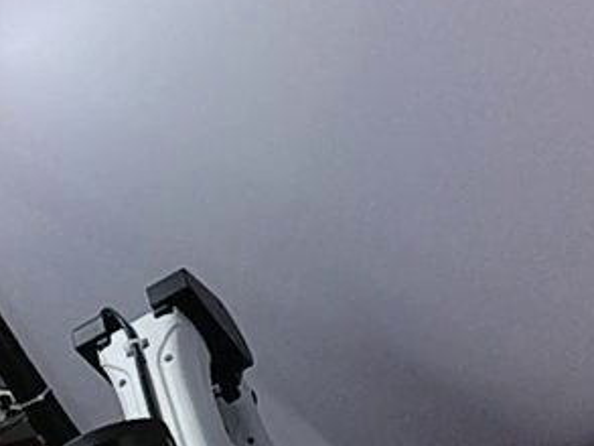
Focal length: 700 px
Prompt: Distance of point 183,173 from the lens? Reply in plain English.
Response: I'd estimate 27.2 in.

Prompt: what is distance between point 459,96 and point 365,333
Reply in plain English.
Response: It comes to 10.3 in.

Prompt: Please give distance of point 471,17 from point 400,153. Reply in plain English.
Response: approx 6.1 in

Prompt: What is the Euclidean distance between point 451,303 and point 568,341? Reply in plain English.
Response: Approximately 5.7 in.

